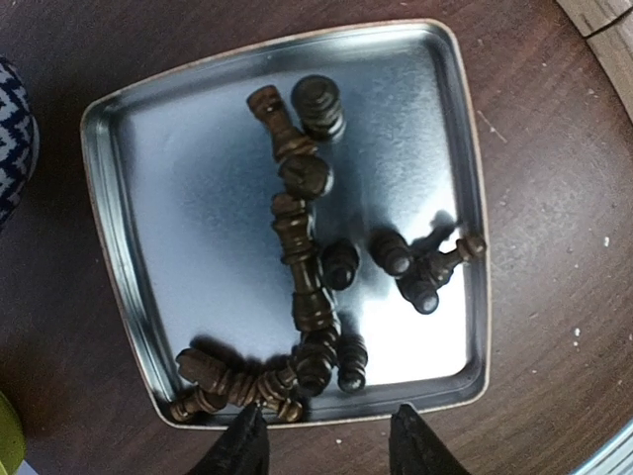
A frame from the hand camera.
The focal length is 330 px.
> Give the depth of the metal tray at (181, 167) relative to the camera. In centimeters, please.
approx. 13.5 centimeters
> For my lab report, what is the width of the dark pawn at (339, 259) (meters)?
approx. 0.014 meters
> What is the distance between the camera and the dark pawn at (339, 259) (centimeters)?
approx. 12.8 centimeters
